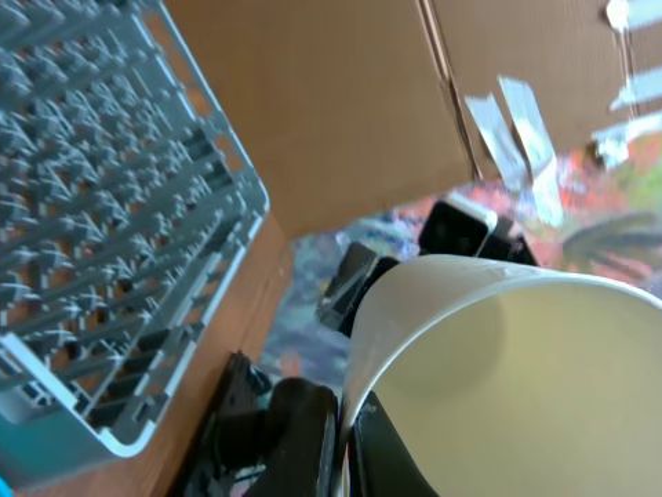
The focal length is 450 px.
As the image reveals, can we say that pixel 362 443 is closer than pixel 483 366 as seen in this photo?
Yes

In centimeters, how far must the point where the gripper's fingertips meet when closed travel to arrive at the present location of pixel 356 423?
2.0

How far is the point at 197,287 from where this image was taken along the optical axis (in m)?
0.544

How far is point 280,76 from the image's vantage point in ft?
2.884

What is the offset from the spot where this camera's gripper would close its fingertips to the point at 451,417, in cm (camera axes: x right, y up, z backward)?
(3.7, -2.1, -4.9)

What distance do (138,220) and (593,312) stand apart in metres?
0.519

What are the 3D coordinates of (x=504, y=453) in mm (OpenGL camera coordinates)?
(52, -61, -131)

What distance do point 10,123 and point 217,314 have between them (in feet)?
1.166

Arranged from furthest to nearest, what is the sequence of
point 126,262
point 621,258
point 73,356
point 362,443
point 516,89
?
point 621,258, point 516,89, point 126,262, point 73,356, point 362,443

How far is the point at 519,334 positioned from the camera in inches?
5.41

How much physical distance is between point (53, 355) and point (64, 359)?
0.027 metres

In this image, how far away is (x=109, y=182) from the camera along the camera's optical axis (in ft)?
1.681

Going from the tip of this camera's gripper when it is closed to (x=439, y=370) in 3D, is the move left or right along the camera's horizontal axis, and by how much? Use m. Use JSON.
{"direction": "right", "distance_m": 0.035}

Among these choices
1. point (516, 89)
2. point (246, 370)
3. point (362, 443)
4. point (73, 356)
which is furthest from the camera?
point (516, 89)

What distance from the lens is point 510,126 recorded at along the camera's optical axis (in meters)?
0.906

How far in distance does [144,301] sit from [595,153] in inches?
35.71

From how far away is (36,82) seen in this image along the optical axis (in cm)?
46.4

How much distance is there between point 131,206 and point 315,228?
1.688 feet

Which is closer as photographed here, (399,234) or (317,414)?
(317,414)

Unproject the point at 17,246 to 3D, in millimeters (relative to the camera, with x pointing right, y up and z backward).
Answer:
(-271, 2, -391)

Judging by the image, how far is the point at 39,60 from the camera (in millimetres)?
464

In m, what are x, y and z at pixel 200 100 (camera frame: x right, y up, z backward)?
(-0.192, 0.219, -0.667)

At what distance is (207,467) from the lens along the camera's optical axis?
0.514 m

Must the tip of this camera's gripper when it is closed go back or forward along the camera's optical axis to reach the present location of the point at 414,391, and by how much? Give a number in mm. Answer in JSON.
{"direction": "forward", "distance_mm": 55}

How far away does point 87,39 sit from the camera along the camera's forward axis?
1.761 ft

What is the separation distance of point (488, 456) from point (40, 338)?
1.283ft
